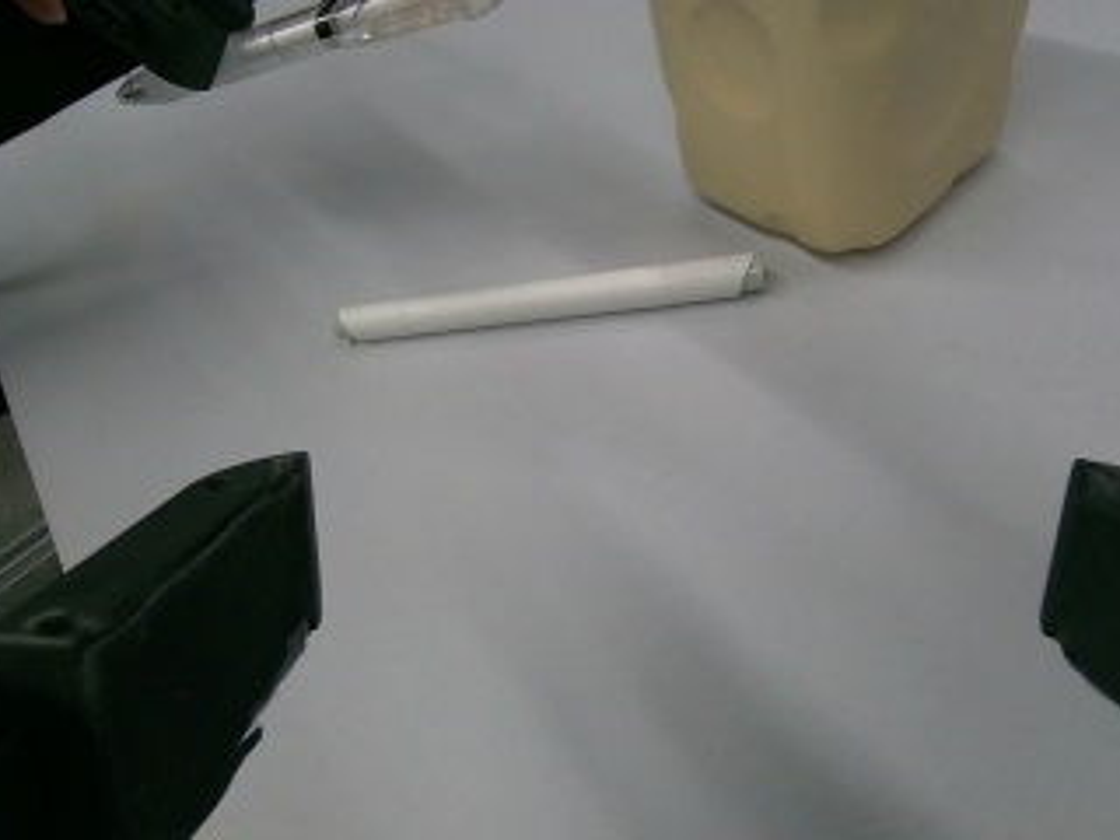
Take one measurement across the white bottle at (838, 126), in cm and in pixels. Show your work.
Actual span ≈ 9.5 cm
Edge pixels: (677, 126), (999, 126)
Span in the image = 999 - 677 = 322 px
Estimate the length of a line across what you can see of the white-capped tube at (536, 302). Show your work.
Actual span ≈ 14.2 cm
Edge pixels: (341, 328), (764, 272)
Span in the image = √((764 - 341)² + (328 - 272)²) = 427 px
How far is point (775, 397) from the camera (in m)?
0.207
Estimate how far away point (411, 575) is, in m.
0.204
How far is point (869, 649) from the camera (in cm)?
16.2
